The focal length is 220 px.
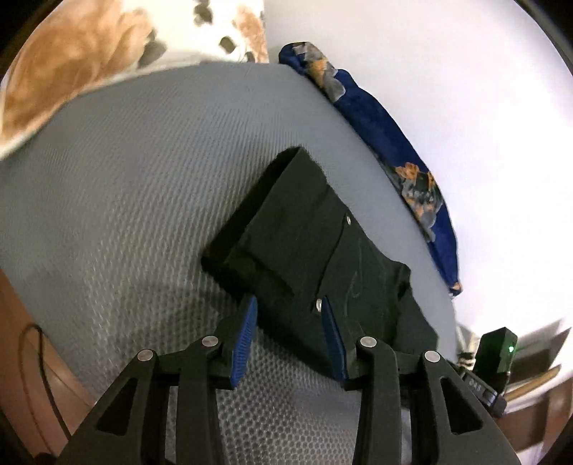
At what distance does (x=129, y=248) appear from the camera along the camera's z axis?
0.384 feet

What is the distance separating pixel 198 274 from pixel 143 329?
5.6 centimetres

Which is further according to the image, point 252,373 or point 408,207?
point 408,207

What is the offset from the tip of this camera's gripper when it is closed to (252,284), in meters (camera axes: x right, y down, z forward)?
(-0.022, -0.008, 0.006)

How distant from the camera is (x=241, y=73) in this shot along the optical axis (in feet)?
0.908

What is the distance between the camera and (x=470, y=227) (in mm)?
607

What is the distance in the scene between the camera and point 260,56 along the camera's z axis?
36.0 cm

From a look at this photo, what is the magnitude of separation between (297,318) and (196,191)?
12.6cm

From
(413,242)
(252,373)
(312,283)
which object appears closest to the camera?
(252,373)

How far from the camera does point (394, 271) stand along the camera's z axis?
315mm

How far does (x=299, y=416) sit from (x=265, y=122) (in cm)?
33.1

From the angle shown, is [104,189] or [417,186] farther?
[417,186]

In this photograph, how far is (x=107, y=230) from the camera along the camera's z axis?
109 millimetres

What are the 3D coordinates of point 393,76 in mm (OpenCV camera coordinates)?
(301, -473, 444)

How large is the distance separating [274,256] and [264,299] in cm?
3.2

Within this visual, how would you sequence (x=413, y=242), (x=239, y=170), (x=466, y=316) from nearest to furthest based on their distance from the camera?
1. (x=239, y=170)
2. (x=413, y=242)
3. (x=466, y=316)

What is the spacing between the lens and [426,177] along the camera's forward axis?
0.530 m

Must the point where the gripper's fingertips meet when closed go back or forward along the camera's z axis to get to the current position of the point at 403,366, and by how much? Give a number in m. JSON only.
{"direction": "back", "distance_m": 0.065}

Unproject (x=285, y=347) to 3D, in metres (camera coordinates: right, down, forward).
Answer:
(-0.002, 0.081, 0.159)

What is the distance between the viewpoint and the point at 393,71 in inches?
17.04

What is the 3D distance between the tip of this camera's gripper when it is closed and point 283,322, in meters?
0.023

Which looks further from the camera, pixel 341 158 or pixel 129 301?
pixel 341 158

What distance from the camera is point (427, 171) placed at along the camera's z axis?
530mm

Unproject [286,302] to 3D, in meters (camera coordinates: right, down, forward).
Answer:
(-0.001, 0.041, 0.149)

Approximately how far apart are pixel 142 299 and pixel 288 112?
33.7 centimetres

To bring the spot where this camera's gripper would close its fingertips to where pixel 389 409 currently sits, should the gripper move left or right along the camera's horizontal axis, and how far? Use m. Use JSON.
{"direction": "right", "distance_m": 0.029}

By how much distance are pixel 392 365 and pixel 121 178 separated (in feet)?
0.630
